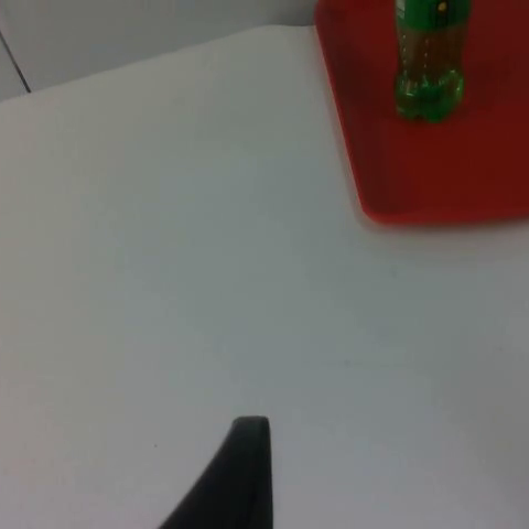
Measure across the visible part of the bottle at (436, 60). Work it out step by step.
True size ≈ 5.2 cm
Opposite edges: (399, 60), (461, 61)
Size in the image = sqrt((461 - 399)^2 + (61 - 60)^2) = 62 px
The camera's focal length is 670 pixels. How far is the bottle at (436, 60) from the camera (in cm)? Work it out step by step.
Distance from the camera = focal length * true size / size in the image = 670 * 5.2 / 62 = 56.2 cm
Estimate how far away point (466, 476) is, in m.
0.41
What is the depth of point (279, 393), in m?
0.46
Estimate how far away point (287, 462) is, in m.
0.43
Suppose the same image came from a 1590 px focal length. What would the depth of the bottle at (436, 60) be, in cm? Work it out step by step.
Distance from the camera = focal length * true size / size in the image = 1590 * 5.2 / 62 = 133.4 cm
